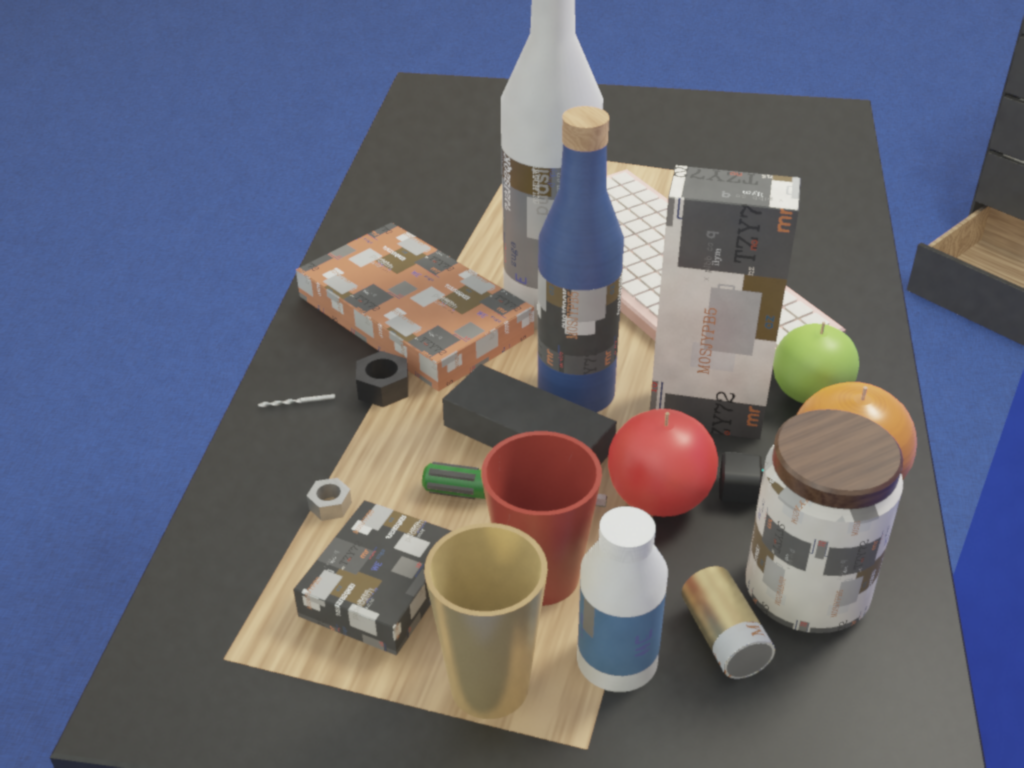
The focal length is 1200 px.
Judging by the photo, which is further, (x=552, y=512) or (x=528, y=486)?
(x=528, y=486)

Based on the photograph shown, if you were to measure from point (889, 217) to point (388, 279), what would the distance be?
18.63 inches

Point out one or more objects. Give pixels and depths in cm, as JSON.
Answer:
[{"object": "plug", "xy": [740, 477], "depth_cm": 81.2}, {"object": "bottle", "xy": [580, 271], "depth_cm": 81.5}]

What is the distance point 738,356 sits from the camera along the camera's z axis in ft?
2.733

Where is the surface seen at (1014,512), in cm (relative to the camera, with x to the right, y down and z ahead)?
(62.2, 15.9, 148.4)

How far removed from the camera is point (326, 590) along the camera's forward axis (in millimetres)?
734

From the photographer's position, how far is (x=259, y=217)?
2618mm

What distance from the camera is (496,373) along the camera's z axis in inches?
35.20

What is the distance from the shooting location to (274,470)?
0.857 meters

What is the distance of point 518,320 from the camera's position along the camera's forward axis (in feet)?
3.124

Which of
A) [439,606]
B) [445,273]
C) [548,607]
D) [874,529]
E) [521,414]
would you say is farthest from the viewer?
[445,273]

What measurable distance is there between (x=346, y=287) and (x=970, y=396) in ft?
4.927

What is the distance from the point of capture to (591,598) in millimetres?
669

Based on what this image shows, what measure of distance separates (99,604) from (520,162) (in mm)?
1195

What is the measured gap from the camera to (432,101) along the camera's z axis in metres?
1.299

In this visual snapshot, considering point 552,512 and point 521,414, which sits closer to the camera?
point 552,512

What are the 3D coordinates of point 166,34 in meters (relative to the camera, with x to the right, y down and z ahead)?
(-0.971, -0.983, 3.367)

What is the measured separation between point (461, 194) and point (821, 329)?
1.350 feet
